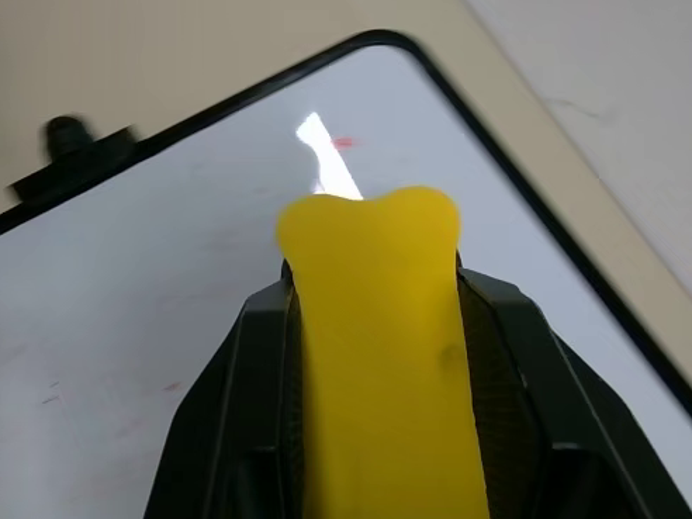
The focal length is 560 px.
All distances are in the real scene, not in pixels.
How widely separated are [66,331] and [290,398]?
68 millimetres

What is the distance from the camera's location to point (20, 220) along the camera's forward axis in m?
0.123

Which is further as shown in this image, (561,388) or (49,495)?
(49,495)

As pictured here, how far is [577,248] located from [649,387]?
30 millimetres

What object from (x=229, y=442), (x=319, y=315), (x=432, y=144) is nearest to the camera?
(x=229, y=442)

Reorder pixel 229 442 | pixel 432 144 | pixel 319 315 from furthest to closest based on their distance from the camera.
pixel 432 144
pixel 319 315
pixel 229 442

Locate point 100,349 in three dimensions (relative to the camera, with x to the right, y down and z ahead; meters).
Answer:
(-0.052, 0.019, 0.115)

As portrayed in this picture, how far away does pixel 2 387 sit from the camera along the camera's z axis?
0.113m

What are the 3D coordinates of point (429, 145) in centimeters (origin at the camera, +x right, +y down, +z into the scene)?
(1.9, -2.6, 12.6)

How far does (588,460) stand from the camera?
6.3 cm

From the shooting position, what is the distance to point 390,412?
3.32 inches

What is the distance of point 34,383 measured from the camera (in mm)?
113

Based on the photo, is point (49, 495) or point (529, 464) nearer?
point (529, 464)

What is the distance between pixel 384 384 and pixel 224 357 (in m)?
0.026

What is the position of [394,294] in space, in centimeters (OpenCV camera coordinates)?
(0.8, 0.6, 9.4)

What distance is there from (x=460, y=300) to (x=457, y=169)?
0.133ft

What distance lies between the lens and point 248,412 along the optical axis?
0.065 m

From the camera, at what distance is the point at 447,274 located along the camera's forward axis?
9.6 cm

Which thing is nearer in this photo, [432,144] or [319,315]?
[319,315]

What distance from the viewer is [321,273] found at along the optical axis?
0.313 ft

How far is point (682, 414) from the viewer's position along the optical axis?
0.104 metres
